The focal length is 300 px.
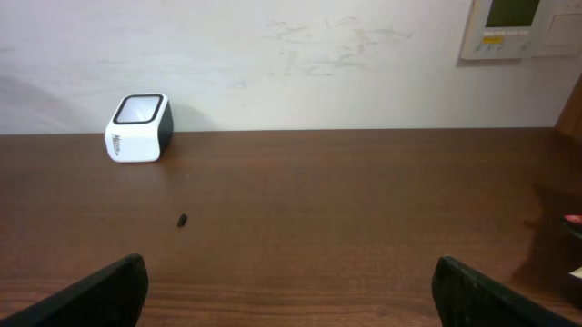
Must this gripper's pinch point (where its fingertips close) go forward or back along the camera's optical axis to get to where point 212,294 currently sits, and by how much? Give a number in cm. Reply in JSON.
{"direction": "forward", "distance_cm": 18.8}

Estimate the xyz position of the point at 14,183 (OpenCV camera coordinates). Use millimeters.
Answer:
(-436, 32, 465)

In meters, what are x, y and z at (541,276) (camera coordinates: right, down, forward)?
(0.253, 0.114, 0.292)

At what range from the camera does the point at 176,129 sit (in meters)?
0.636

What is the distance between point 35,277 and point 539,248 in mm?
544

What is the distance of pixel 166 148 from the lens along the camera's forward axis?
22.10 inches

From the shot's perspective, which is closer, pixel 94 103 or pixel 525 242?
pixel 525 242

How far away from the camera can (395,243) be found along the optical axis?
1.098 feet

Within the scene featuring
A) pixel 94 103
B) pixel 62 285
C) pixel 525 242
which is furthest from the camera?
pixel 94 103

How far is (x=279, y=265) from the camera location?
31.1 cm

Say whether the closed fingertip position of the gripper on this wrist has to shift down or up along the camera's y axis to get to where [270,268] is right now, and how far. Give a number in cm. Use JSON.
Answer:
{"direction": "down", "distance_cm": 7.6}

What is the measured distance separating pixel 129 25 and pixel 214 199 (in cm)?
37.7

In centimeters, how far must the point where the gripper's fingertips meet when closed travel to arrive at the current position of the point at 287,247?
24.6

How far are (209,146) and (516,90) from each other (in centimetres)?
61.4

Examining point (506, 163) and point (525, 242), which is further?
point (506, 163)

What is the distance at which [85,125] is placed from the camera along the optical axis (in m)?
0.636

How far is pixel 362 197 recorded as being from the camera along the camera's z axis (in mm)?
412

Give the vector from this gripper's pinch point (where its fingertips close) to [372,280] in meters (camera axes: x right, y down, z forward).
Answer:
(0.084, 0.083, 0.198)

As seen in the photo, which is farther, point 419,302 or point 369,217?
point 369,217

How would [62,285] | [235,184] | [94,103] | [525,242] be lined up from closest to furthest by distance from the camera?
1. [62,285]
2. [525,242]
3. [235,184]
4. [94,103]

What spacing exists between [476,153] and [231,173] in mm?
429

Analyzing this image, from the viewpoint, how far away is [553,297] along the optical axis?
273mm

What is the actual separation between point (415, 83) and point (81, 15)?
63.7 cm

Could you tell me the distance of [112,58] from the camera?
0.567m

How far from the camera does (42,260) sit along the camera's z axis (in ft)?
1.062

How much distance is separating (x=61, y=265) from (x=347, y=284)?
12.04 inches

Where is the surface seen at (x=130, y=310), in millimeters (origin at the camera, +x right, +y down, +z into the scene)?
(-46, 43, 86)
